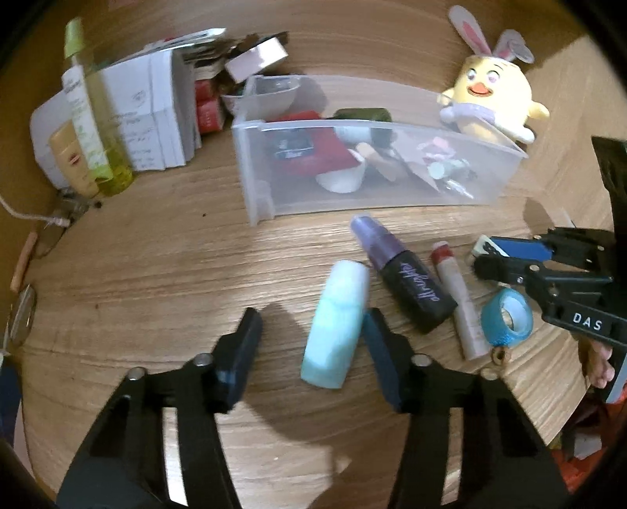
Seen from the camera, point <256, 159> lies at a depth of 12.9 cm.
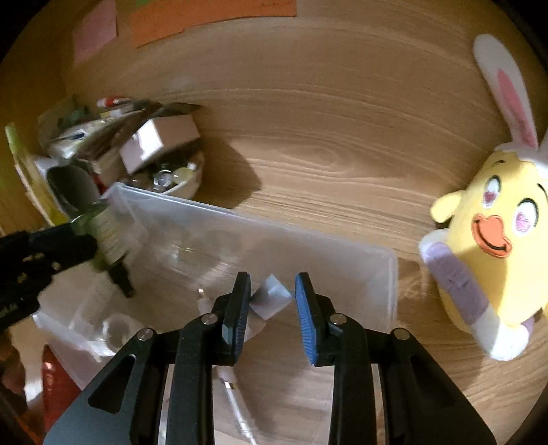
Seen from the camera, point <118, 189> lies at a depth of 17.3 cm.
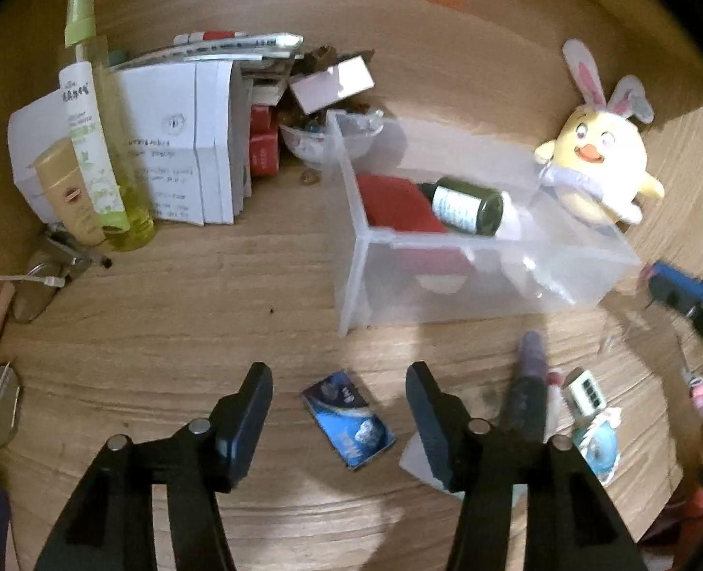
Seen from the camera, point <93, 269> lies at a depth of 17.3 cm.
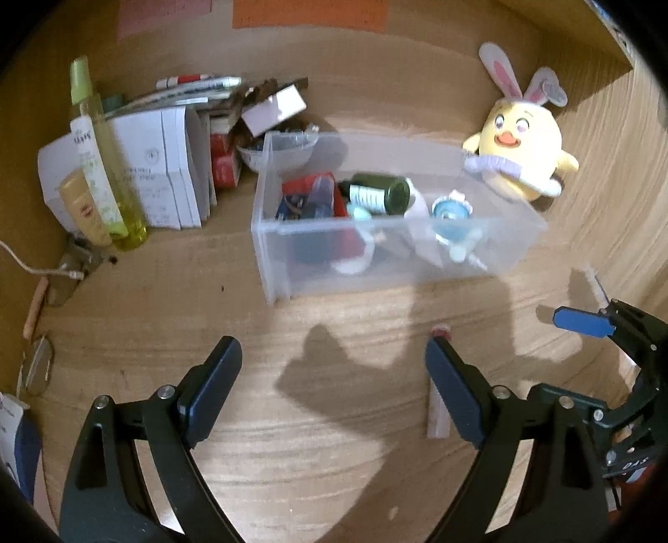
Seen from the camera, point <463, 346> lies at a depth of 17.9 cm.
